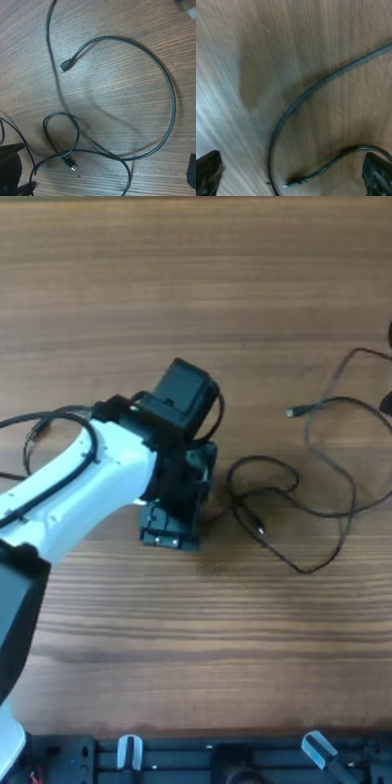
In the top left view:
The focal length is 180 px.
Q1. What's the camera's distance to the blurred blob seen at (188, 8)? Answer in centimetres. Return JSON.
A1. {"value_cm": 16.4}

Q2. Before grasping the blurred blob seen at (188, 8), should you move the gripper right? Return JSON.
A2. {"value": true}

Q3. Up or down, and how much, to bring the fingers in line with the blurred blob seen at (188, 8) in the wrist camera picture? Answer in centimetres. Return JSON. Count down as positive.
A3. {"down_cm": -7.9}

